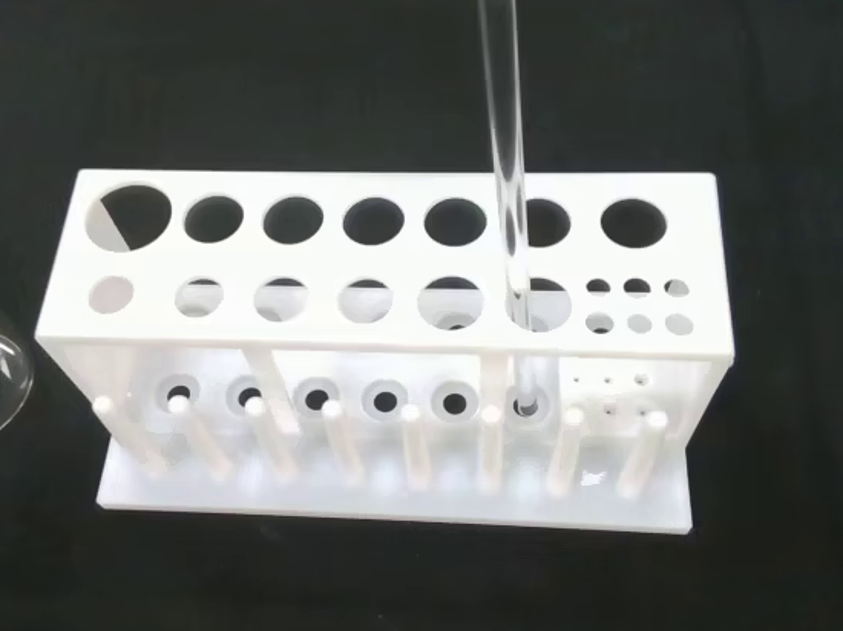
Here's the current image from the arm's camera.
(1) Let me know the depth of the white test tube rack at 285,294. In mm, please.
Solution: It's about 321 millimeters away.
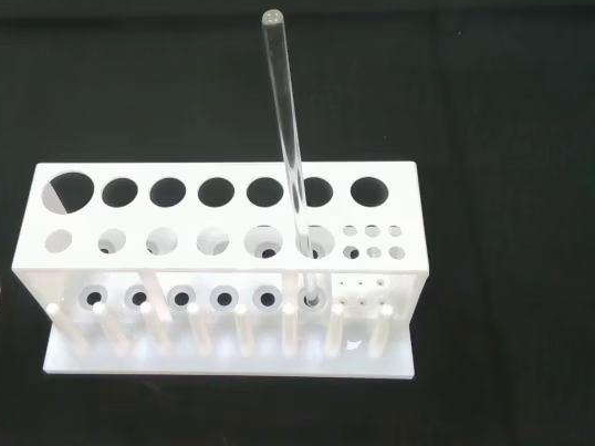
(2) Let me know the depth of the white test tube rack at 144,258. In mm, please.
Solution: It's about 368 millimeters away.
